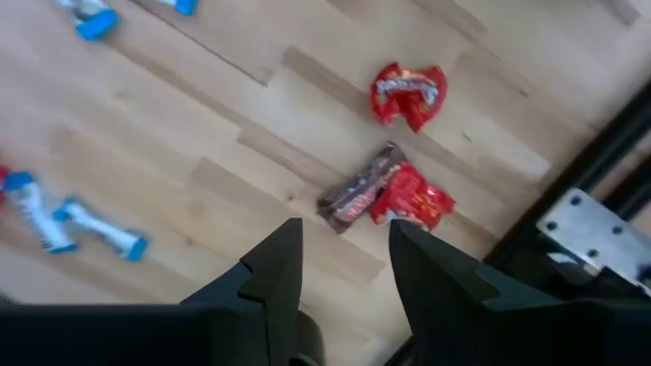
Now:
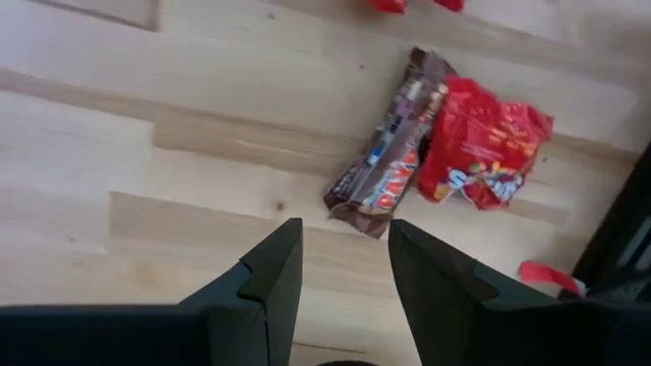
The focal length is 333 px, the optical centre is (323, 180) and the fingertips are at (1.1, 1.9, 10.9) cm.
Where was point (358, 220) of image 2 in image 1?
[331, 219]
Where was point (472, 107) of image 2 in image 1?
[409, 181]
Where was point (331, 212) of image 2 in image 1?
[318, 210]
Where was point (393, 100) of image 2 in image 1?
[371, 163]
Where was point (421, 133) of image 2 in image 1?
[380, 185]
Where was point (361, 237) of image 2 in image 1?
[330, 230]
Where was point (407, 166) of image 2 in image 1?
[367, 199]
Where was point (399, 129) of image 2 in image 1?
[368, 179]
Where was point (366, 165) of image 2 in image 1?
[346, 191]
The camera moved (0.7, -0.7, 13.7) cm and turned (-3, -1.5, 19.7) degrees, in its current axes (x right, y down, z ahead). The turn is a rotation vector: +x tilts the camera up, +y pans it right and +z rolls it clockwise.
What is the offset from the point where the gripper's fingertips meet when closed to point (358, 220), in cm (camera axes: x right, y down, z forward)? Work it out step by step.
Match in image 1: (331, 219)
Lens distortion: small
Corrected for the turn = (331, 219) rotated by (3, 1.5, -19.7) degrees = (349, 195)
Shift in y = 195 − 220 = -25 px
Pixels from centre = 195 − 180 = 15 px
Depth = (focal length × move down − pixels from centre × move ahead) ÷ shift = (333 × (-0.7) − 15 × 13.7) ÷ (-25) = (-233.1 − 205.5) ÷ (-25) = -438.6 ÷ (-25) = 17.5 cm
Right of the camera = (x − centre x) × depth ÷ focal length = (358 − 323) × 17.5 ÷ 333 = 1.8 cm
Down from the camera = (y − centre y) × depth ÷ focal length = (220 − 180) × 17.5 ÷ 333 = 2.1 cm
From the fingertips = (right, down, depth) − fingertips = (1.8, 2.1, 17.5) − (1.1, 1.9, 10.9) = (0.7, 0.2, 6.6) cm
Is that point where the fingertips would close? no
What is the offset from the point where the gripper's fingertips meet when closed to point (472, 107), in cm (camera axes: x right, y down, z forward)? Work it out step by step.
Match in image 1: (409, 181)
Lens distortion: small
Corrected for the turn = (409, 181) rotated by (3, 1.5, -19.7) degrees = (411, 133)
Shift in x = 411 − 472 = -61 px
Pixels from centre = 411 − 323 = 88 px
Depth = (focal length × move right − pixels from centre × move ahead) ÷ shift = (333 × 0.7 − 88 × 13.7) ÷ (-61) = (233.1 − 1205.6) ÷ (-61) = -972.5 ÷ (-61) = 15.9 cm
Right of the camera = (x − centre x) × depth ÷ focal length = (472 − 323) × 15.9 ÷ 333 = 7.1 cm
Down from the camera = (y − centre y) × depth ÷ focal length = (107 − 180) × 15.9 ÷ 333 = -3.5 cm
From the fingertips = (right, down, depth) − fingertips = (7.1, -3.5, 15.9) − (1.1, 1.9, 10.9) = (6.0, -5.4, 5.0) cm
Is that point where the fingertips would close? no
